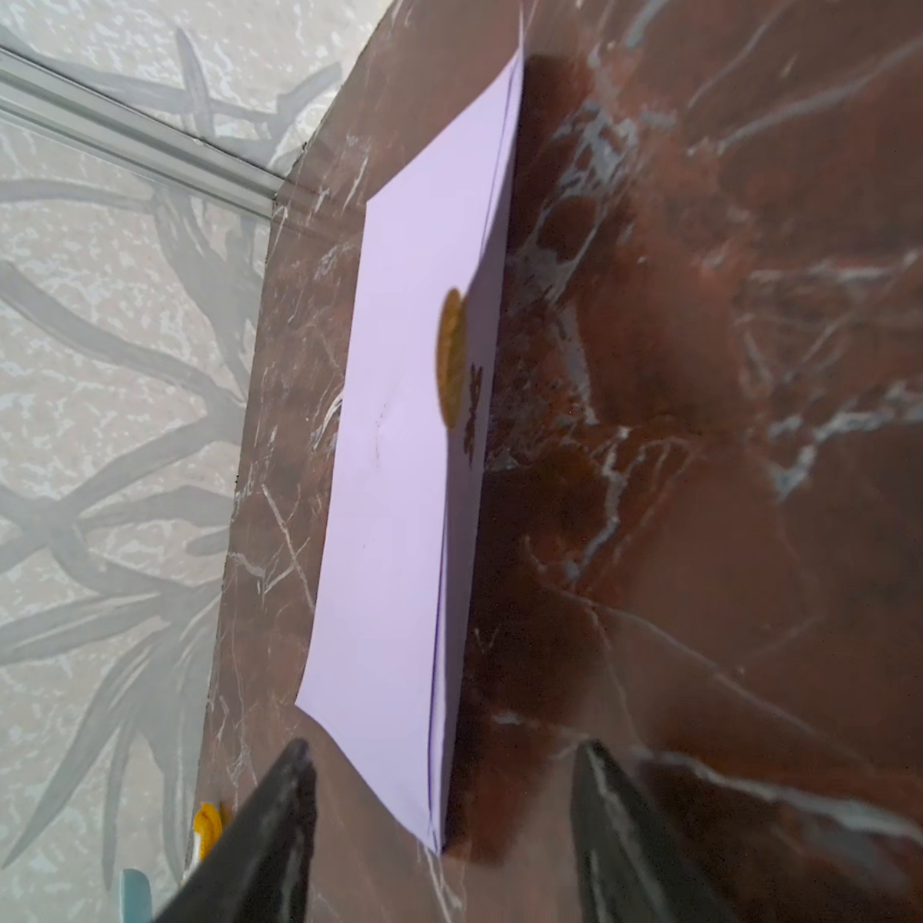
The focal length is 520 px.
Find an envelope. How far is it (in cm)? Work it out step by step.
Position in the image: (381, 674)
Edge pixels: (368, 784), (441, 131)
Size in the image = √((441 - 368)² + (784 - 131)²) = 657 px
Physical size ≈ 22.0 cm
Depth = focal length × physical size / size in the image = 520 × 22.0 / 657 = 17.4 cm
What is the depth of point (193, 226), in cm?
45.1
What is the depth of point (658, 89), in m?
0.116
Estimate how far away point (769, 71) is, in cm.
9.5
